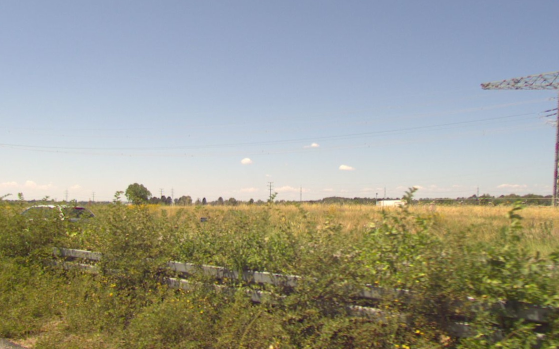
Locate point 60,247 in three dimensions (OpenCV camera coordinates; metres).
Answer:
(-3.24, 1.05, 7.10)

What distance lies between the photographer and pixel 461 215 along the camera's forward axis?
105ft

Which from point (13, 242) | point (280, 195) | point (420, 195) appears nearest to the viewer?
point (420, 195)

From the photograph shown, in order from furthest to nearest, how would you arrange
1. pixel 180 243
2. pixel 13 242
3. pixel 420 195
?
pixel 13 242 → pixel 180 243 → pixel 420 195

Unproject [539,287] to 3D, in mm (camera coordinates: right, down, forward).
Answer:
(1661, 711, 3347)

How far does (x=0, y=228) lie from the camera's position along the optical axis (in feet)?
27.9

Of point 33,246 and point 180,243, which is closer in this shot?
point 180,243

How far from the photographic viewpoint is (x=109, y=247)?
22.8ft

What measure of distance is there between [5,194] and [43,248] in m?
2.20

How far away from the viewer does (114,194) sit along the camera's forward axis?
251 inches

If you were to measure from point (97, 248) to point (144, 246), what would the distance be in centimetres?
117

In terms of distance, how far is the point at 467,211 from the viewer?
1226 inches

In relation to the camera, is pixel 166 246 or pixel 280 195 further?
pixel 166 246

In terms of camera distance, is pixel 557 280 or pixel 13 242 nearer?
pixel 557 280

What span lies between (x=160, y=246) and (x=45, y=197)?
2203 millimetres

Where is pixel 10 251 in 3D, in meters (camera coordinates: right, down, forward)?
(-4.22, 1.17, 7.45)

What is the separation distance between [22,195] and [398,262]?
22.7ft

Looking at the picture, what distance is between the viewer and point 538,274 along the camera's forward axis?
11.6 feet

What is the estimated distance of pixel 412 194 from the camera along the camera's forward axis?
4.06m

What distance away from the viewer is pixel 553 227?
2352 cm

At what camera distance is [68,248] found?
278 inches

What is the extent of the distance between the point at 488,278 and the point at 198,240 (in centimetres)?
308

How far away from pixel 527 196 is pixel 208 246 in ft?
10.7
